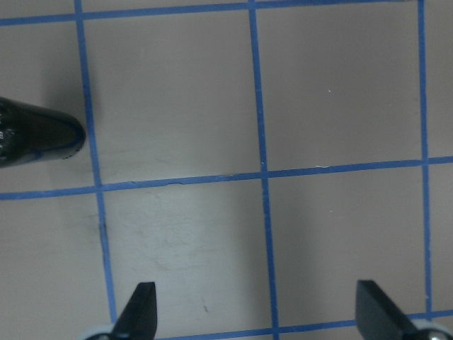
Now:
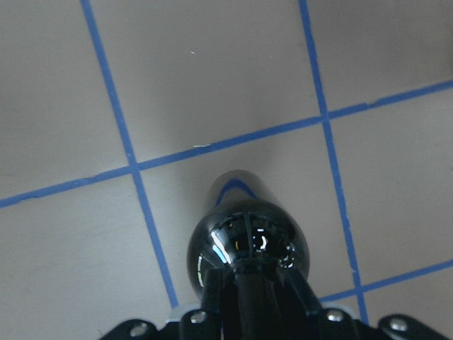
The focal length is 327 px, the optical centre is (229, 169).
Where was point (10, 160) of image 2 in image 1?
[168, 150]
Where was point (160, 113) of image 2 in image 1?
[294, 135]
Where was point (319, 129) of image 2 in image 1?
[418, 171]
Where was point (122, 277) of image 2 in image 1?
[233, 264]
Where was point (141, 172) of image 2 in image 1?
[269, 179]
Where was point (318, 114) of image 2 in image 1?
[420, 158]
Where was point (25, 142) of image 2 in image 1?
[184, 138]
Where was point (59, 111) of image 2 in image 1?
[216, 119]
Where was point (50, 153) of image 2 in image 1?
[201, 150]
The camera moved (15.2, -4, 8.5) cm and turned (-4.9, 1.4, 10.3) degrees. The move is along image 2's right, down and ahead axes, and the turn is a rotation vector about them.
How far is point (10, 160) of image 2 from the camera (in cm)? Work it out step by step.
Same point in image 1: (168, 150)
Lens distortion: small
With the camera's turn undone = (168, 150) rotated by (4.9, -1.4, -10.3) degrees = (154, 134)
Parallax in x = 154 - 10 = 144 px
Pixels from centre = 154 - 229 = -75 px
Depth = (focal length × move right - pixels from centre × move ahead) / parallax = (327 × 15.2 - (-75) × 8.5) / 144 = (4970.4 - (-637.5)) / 144 = 5607.9 / 144 = 38.9 cm
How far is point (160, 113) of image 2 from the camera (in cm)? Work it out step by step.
Same point in image 1: (294, 135)
Lens distortion: small
With the camera's turn undone = (294, 135) rotated by (4.9, -1.4, -10.3) degrees = (277, 96)
Parallax in x = 277 - 160 = 117 px
Pixels from centre = 277 - 229 = 48 px
Depth = (focal length × move right - pixels from centre × move ahead) / parallax = (327 × 15.2 - 48 × 8.5) / 117 = (4970.4 - 408) / 117 = 4562.4 / 117 = 39.0 cm
